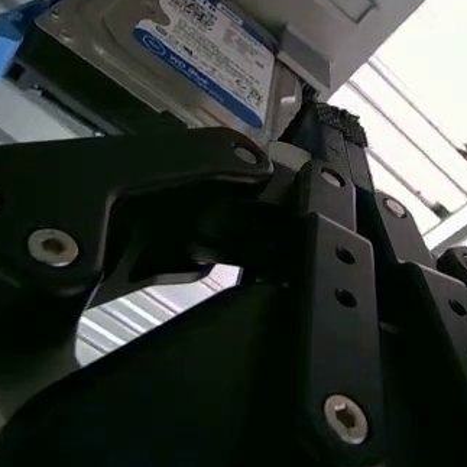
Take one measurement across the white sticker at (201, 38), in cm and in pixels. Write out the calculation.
Actual size ≈ 5.7 cm
Edges: (160, 7), (269, 88)
Apparent size = sqrt((269 - 160)^2 + (88 - 7)^2) = 136 px
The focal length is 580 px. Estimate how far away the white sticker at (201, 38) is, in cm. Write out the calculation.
Depth = focal length * actual size / apparent size = 580 * 5.7 / 136 = 24.3 cm
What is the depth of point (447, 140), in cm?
35.7
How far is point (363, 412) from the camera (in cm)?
6.6
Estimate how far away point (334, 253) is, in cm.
9.2
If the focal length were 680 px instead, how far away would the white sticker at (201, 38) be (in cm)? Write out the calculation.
Depth = focal length * actual size / apparent size = 680 * 5.7 / 136 = 28.5 cm
